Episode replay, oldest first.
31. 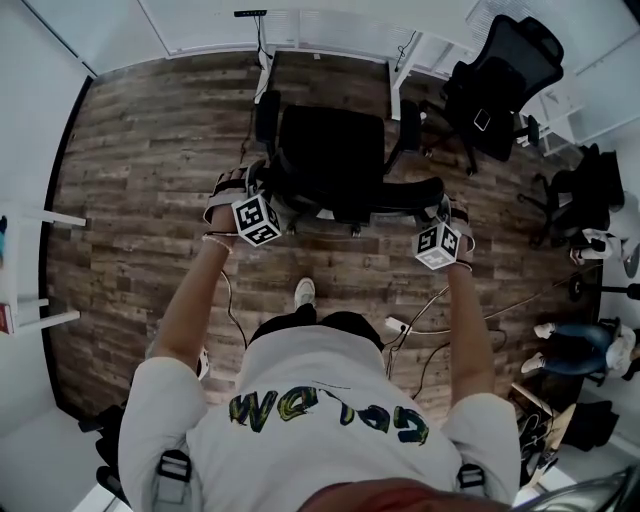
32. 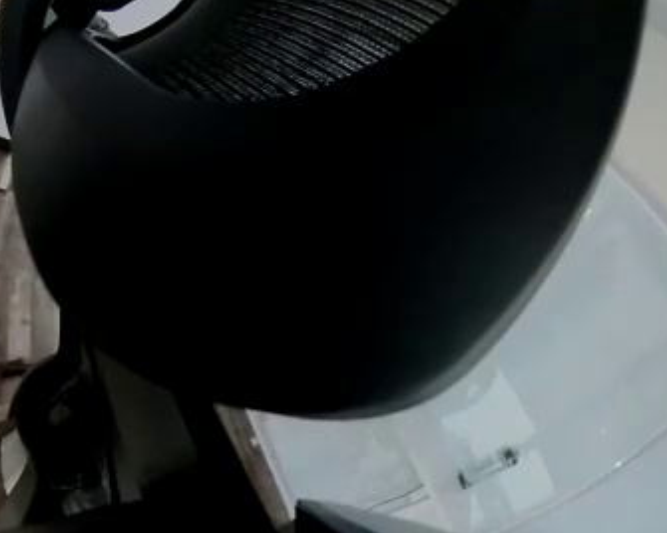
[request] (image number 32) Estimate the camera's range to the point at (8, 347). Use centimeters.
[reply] approximately 70.0 centimeters
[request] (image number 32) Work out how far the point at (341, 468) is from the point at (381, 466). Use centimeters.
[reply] approximately 19.9 centimeters
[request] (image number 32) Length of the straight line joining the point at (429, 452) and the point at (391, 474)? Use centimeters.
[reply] approximately 19.6 centimeters
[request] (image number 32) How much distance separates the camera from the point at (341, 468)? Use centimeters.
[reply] approximately 116.5 centimeters
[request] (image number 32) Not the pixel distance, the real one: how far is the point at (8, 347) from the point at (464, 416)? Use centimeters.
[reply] approximately 195.0 centimeters
